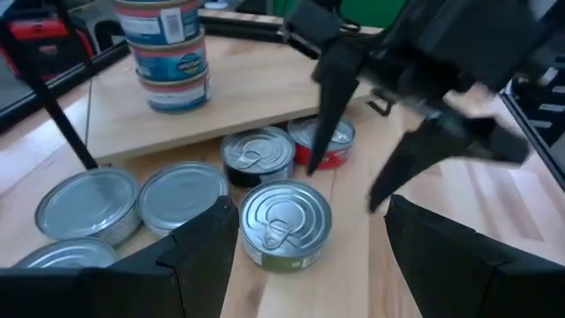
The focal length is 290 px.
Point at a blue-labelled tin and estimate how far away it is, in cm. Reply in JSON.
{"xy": [160, 23], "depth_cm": 27.0}
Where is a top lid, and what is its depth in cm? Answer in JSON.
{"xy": [183, 189], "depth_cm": 28.4}
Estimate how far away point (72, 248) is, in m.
0.231
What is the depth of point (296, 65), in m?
0.467
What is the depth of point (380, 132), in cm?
41.9
